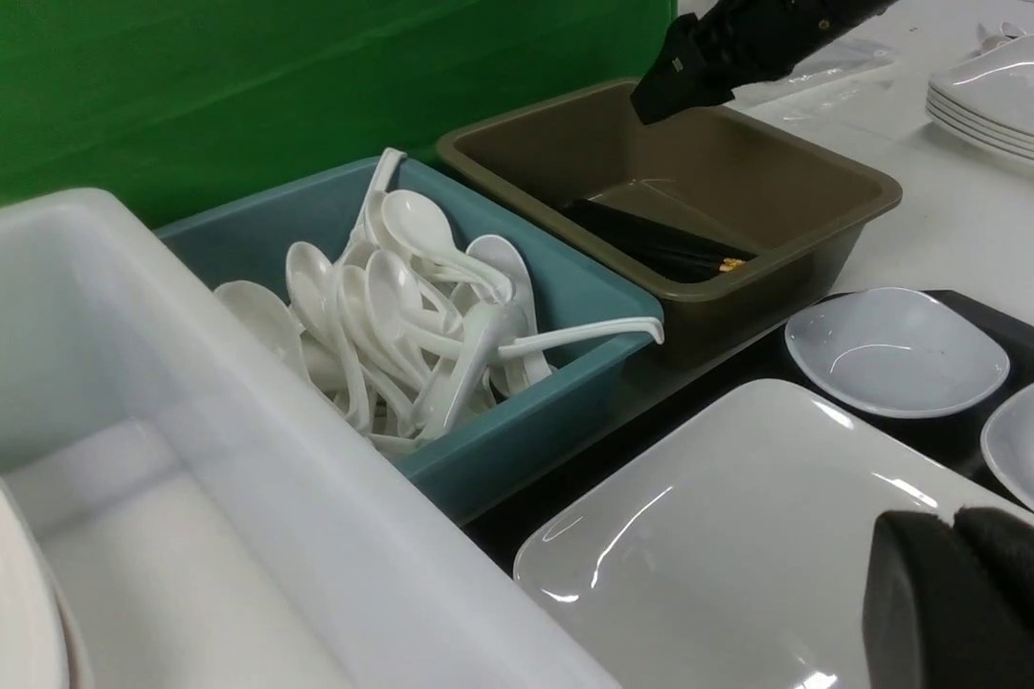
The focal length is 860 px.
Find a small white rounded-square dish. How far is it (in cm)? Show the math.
Pixel: (882, 345)
Edge pixels: (789, 352), (1004, 352)
Size in the image = 1004 - 789 = 215 px
True size ~ 13.7 cm
Depth = focal length * true size / size in the image = 860 * 13.7 / 215 = 54.8 cm
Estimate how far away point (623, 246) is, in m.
0.697
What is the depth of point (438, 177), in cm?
61.5
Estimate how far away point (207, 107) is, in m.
0.562
